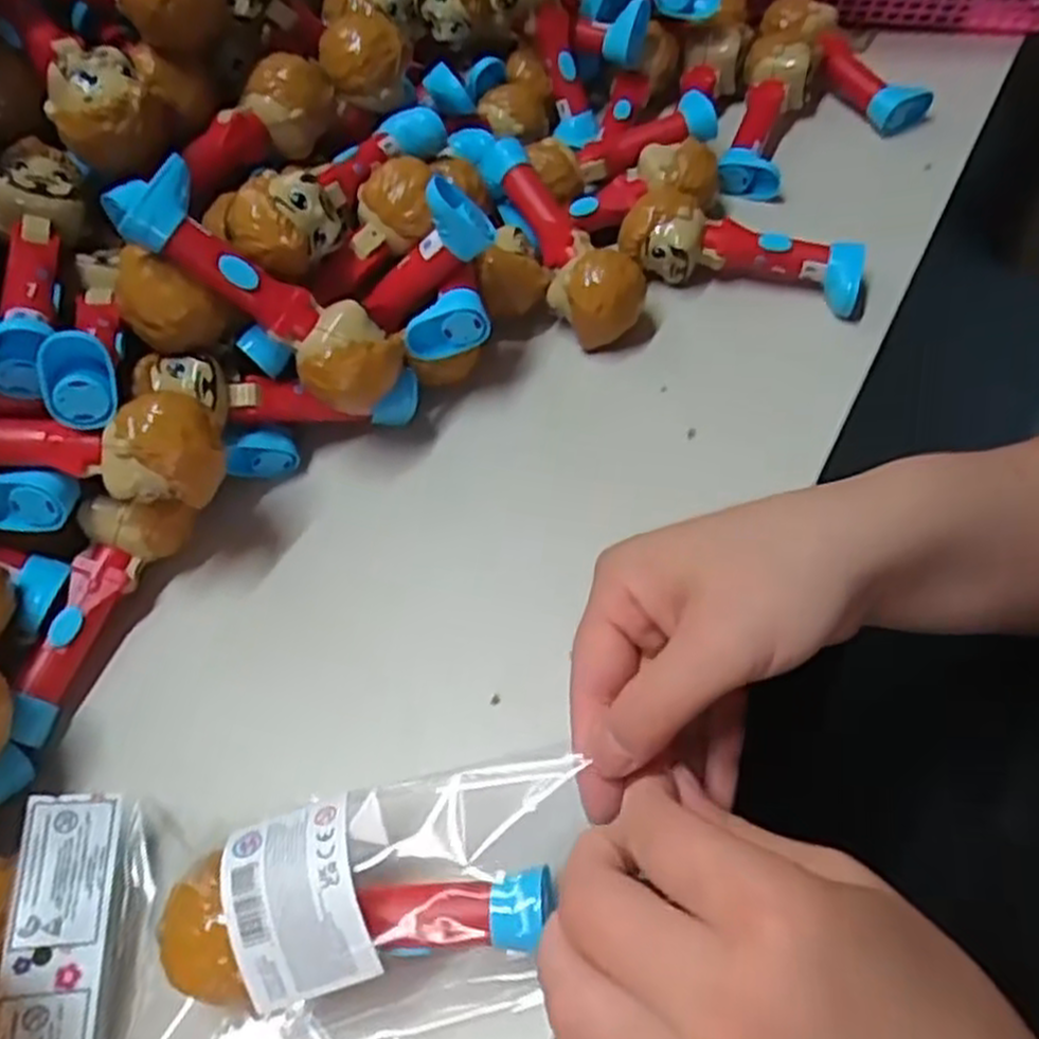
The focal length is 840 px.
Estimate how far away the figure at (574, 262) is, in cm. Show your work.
Edge pixels: (464, 129), (623, 337)
Real size ≈ 14.1 cm
Size in the image = √((623 − 464)² + (337 − 129)²) = 262 px
Distance from the camera = focal length × real size ÷ size in the image = 840 × 14.1 ÷ 262 = 45.2 cm
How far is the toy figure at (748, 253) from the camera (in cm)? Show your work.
Edge pixels: (623, 222), (865, 293)
Real size ≈ 13.3 cm
Size in the image = √((865 − 623)² + (293 − 222)²) = 252 px
Distance from the camera = focal length × real size ÷ size in the image = 840 × 13.3 ÷ 252 = 44.3 cm
